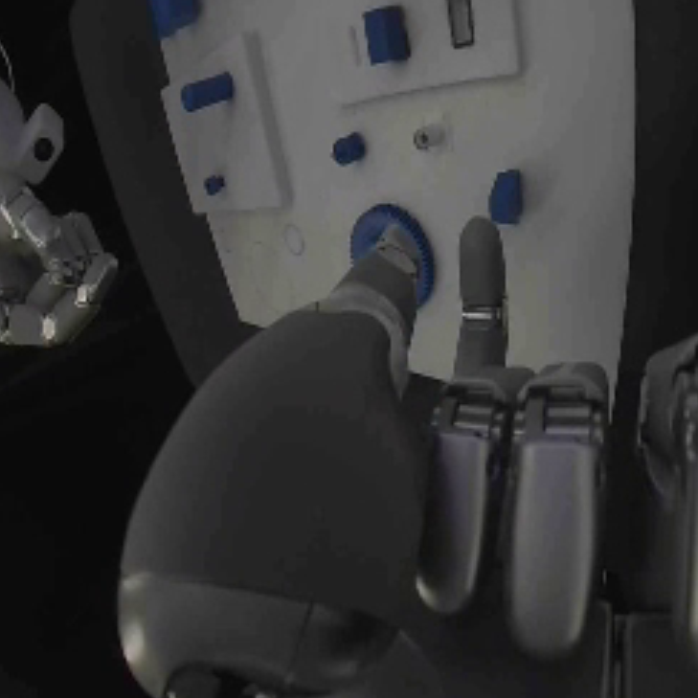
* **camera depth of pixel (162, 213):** 46.4cm.
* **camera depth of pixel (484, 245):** 12.2cm.
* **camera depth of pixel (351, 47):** 18.7cm.
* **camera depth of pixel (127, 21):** 34.0cm.
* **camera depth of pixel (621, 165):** 13.3cm.
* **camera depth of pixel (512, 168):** 17.0cm.
